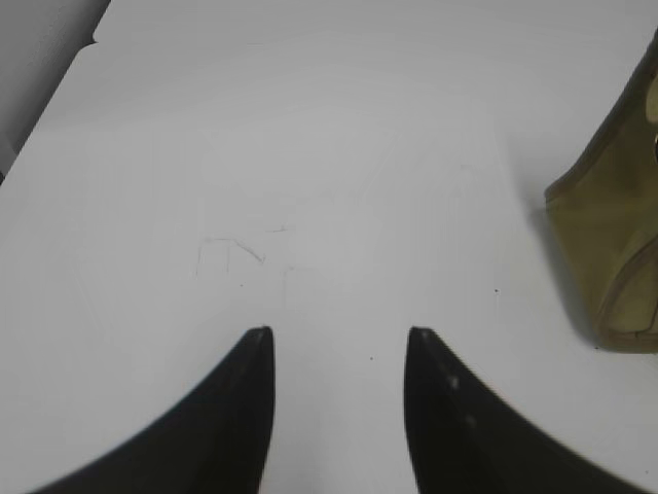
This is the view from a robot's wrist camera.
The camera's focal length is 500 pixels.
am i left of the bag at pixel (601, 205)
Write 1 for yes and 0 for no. 1
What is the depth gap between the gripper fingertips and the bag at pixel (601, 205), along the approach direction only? 0.275 m
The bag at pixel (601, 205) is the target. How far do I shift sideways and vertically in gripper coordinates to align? 0.205 m to the right; 0.047 m down
